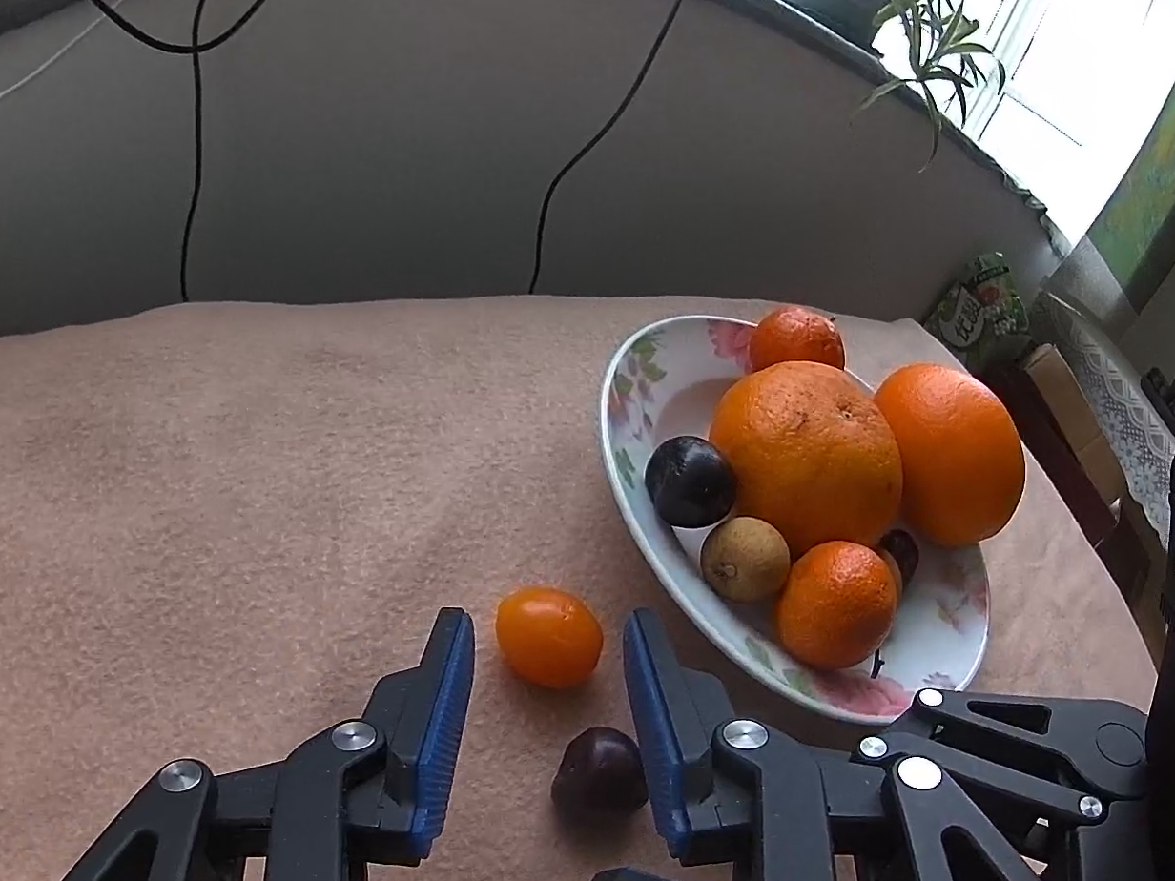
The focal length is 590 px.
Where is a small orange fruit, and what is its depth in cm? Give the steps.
Location: (549, 637)
Endpoints: (494, 624), (602, 651)
Apparent span = sqrt((602 - 494)^2 + (651 - 624)^2) = 111 px
Physical span: about 2.8 cm
Distance = focal length * physical span / apparent span = 590 * 2.8 / 111 = 14.9 cm
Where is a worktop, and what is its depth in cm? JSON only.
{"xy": [133, 508], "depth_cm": 14.1}
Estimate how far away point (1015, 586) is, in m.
0.245
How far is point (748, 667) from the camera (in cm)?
13.5
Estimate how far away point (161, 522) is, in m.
0.142
